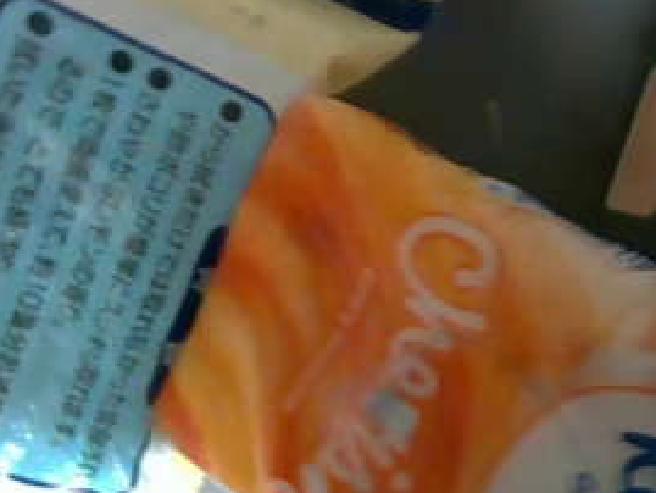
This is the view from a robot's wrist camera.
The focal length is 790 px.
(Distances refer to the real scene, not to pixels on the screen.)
Find the distance between the point at column 23, row 184 and the point at column 198, row 379. -> Approx. 3.0 cm.
Need depth of the point at column 198, row 379 from the camera. -> Approx. 10.3 cm.
Of the point at column 437, row 482 and the point at column 69, row 421, which is a longer way from the camera? -> The point at column 69, row 421.
How far does the point at column 164, row 418 lie from the point of view of this shot? -> Approx. 10.8 cm.
For this photo, is the point at column 186, row 447 or the point at column 596, row 176 closer to the camera? -> The point at column 186, row 447.
Please tell me the depth of the point at column 23, row 184 as seen from the camera. -> Approx. 9.9 cm.
